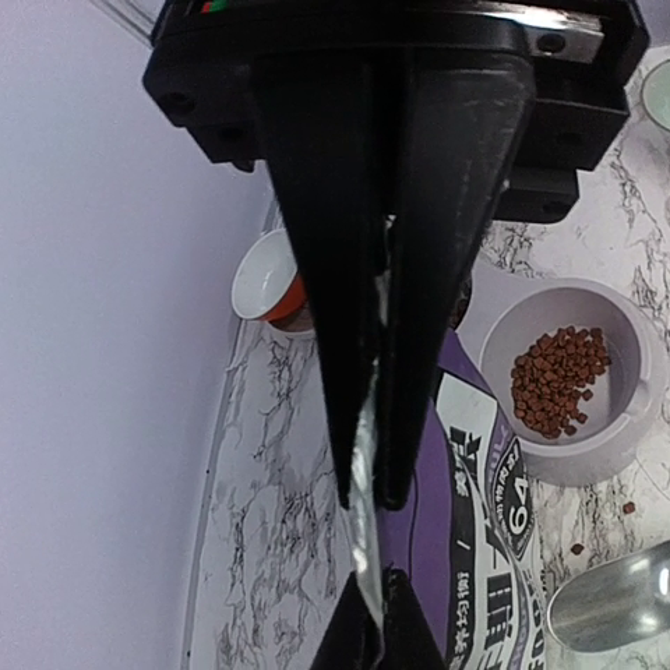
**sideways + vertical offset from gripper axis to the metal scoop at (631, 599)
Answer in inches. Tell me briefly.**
It's 6.4in right and 6.4in down.

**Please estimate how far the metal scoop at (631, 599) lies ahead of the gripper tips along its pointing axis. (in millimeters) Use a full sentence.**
Counting only the direction the gripper points, the metal scoop at (631, 599) is ahead of the jaw tips by 89mm.

